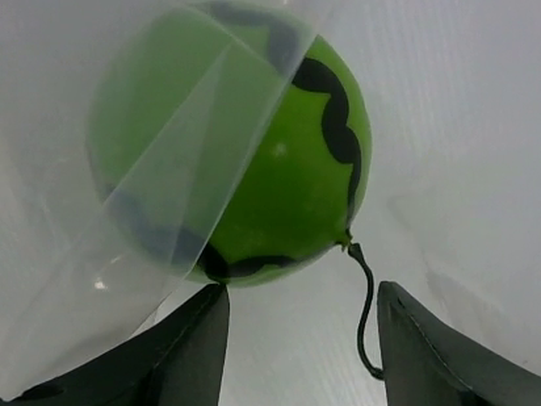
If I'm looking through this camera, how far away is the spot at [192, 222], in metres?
about 0.145 m

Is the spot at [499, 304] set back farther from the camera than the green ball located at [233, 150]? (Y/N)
Y

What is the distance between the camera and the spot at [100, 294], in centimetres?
about 19.8 cm

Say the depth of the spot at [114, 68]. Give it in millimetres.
about 178 mm

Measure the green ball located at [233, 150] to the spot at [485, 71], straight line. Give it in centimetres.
about 15.3 cm

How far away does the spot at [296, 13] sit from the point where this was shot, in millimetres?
about 199 mm

